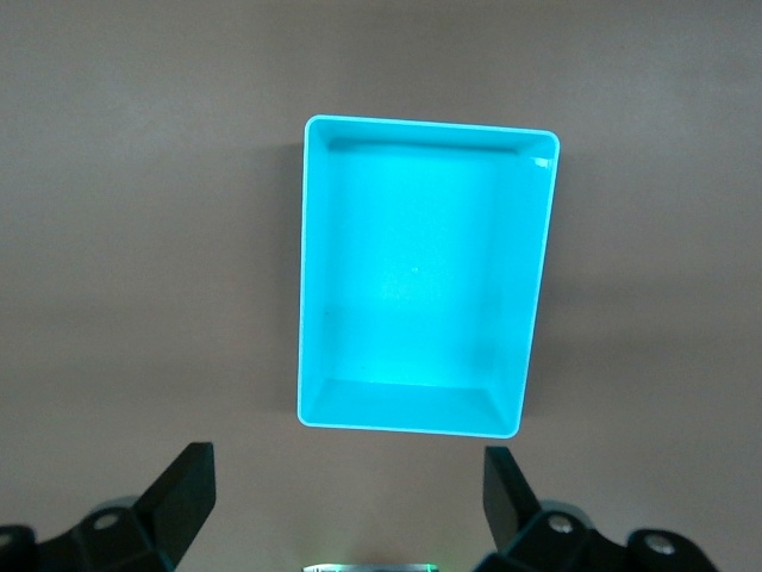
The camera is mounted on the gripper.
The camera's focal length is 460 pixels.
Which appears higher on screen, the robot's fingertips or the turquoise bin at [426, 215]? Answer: The turquoise bin at [426, 215].
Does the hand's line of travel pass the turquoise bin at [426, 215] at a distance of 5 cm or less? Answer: No.
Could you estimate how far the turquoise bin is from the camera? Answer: Around 53.4 cm.
